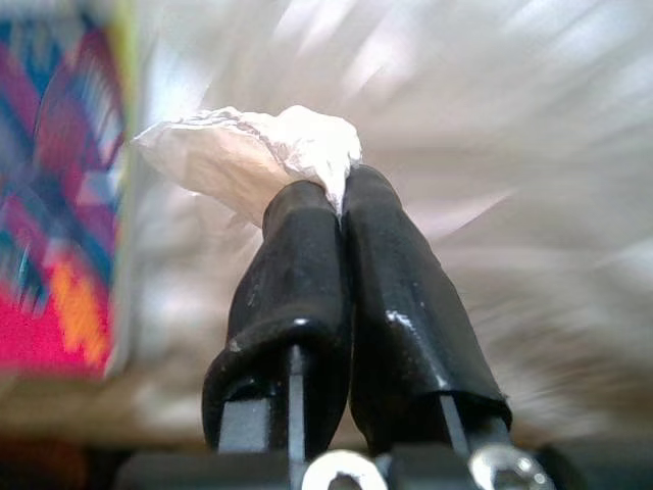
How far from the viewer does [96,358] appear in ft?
0.508

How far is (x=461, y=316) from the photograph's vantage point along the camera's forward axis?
0.063 m

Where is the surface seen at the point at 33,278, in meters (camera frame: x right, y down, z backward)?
(-0.110, 0.013, -0.153)

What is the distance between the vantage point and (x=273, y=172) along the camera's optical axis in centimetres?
10.0

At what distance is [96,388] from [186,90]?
0.420 feet

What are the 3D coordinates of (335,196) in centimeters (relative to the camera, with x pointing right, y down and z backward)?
(0.2, -0.9, -8.0)

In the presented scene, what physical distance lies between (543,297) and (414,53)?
0.342 ft

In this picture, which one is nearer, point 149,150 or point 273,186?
point 273,186

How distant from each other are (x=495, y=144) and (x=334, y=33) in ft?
0.242

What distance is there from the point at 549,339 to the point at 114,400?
0.590 feet

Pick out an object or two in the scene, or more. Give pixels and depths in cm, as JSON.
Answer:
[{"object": "crumpled white tissue", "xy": [245, 153], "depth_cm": 10.8}]

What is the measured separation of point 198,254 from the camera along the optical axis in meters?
0.157

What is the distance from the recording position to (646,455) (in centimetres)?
5.1

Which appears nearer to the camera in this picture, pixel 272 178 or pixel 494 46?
pixel 272 178

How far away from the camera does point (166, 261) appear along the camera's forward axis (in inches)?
6.23

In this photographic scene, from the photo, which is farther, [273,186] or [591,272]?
[591,272]

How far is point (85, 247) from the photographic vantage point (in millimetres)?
153

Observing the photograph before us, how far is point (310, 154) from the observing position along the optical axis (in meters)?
0.093
